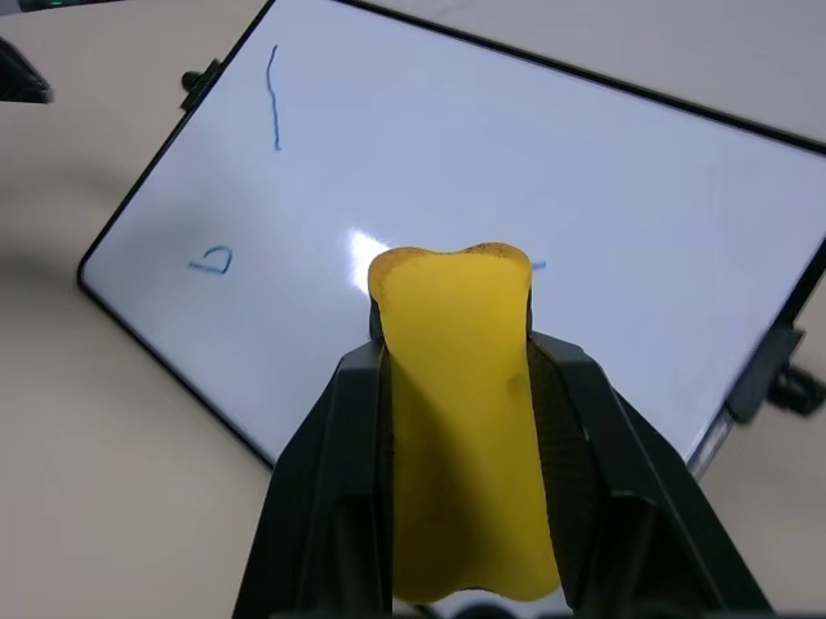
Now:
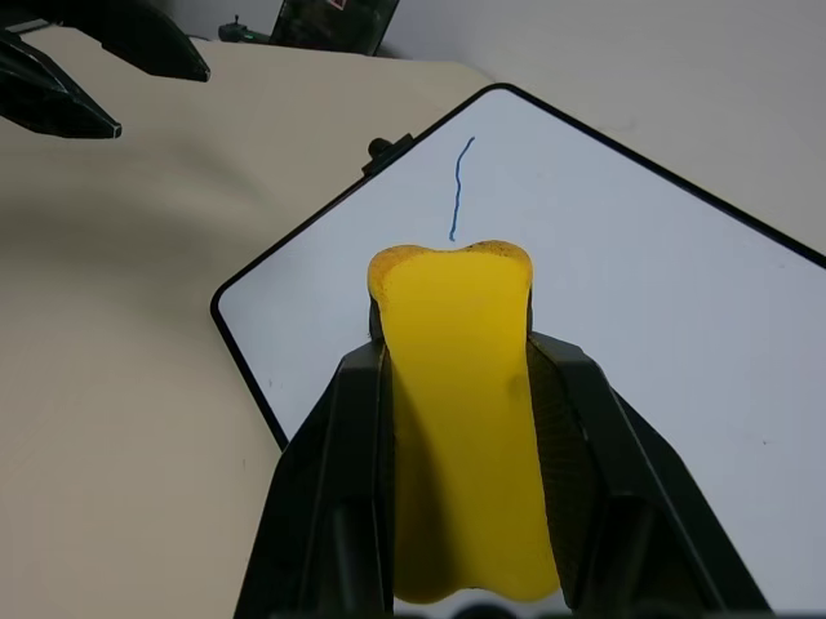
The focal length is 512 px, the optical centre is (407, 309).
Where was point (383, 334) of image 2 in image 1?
on the gripper
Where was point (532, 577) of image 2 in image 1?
on the gripper
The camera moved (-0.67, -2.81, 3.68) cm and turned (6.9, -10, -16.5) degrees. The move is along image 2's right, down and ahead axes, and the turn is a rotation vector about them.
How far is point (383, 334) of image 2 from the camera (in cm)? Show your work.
In image 1: it moves with the camera, so can't triangulate
Depth by eye ≈ 9.9 cm
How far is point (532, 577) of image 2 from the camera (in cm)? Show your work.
In image 1: it moves with the camera, so can't triangulate
Depth by eye ≈ 8.4 cm
